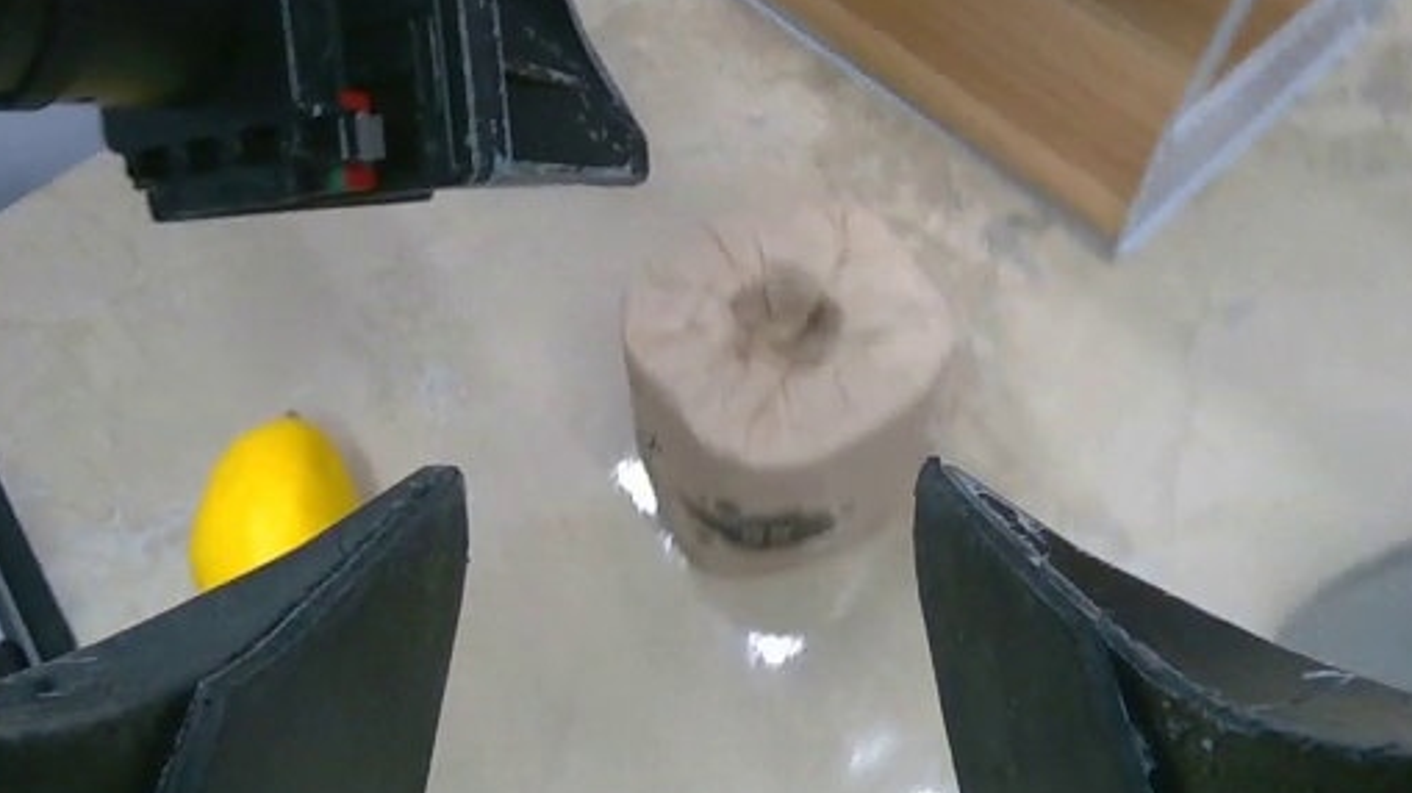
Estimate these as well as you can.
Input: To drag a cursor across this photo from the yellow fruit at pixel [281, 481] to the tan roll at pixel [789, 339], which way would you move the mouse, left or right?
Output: right
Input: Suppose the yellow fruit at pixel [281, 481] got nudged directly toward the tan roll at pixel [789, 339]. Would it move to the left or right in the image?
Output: right
